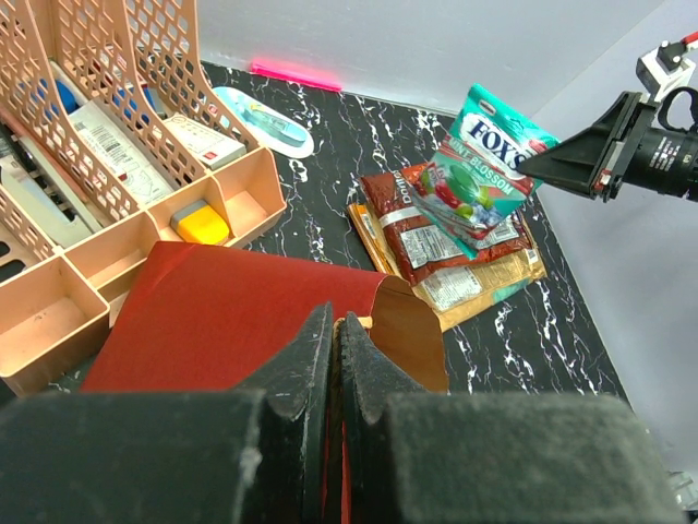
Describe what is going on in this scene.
Two grippers are working over a black marbled surface. One holds a bag of sweets above a pile of other packets, while the other is at the open end of a red paper item. A peach-coloured organizer holding stationery stands to the left.
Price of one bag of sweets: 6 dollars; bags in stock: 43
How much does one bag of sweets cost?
One bag of sweets costs 6 dollars.
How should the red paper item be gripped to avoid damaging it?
Gently, without crushing it
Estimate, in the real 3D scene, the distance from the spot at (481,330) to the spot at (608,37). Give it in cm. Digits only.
62.3
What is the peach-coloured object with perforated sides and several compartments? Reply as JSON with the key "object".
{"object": "desk organizer"}
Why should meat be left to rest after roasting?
Resting lets the juices settle back through the meat, so less is lost when it is carved.
